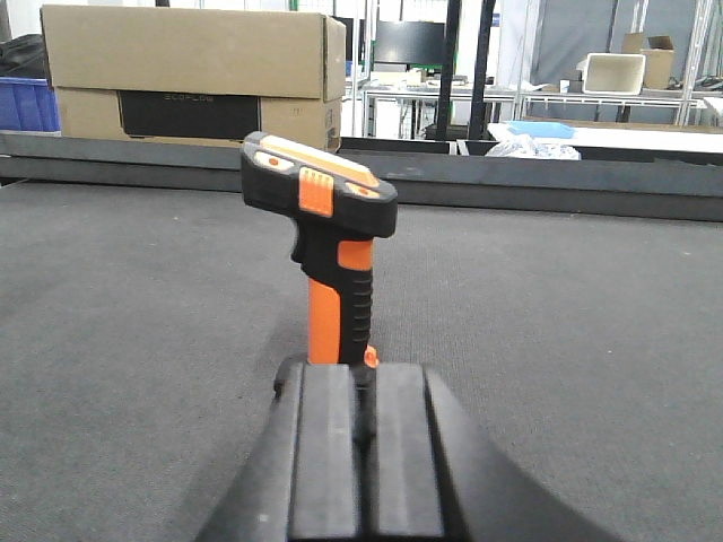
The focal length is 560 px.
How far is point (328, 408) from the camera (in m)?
0.097
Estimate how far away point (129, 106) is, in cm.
98.1
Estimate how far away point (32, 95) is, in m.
1.650
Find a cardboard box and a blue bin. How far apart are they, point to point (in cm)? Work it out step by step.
Cardboard box: pixel (172, 76), depth ≈ 95.2 cm
Blue bin: pixel (28, 106), depth ≈ 166.4 cm
Gap across the image ≈ 67.3 cm
Depth gap = 166.4 − 95.2 = 71.2 cm
Distance = √(gap across the image² + depth gap²) = √(67.3² + 71.2²) = 98.0 cm
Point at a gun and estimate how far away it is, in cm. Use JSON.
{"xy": [369, 452], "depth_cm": 8.7}
